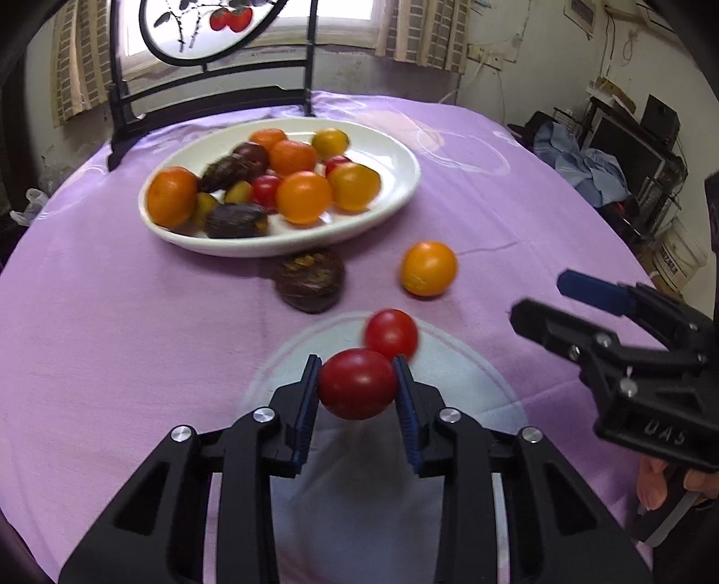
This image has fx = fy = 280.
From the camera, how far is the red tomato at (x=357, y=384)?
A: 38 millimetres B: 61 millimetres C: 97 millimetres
C

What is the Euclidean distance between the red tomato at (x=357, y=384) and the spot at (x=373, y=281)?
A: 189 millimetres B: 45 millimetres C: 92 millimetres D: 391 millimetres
C

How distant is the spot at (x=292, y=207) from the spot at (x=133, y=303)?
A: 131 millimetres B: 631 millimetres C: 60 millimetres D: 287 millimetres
A

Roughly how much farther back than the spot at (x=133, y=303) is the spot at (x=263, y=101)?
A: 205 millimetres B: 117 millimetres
A

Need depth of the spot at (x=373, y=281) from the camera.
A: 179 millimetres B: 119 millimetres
A

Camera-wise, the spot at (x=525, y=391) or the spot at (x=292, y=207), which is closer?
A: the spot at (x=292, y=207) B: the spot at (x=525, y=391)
B

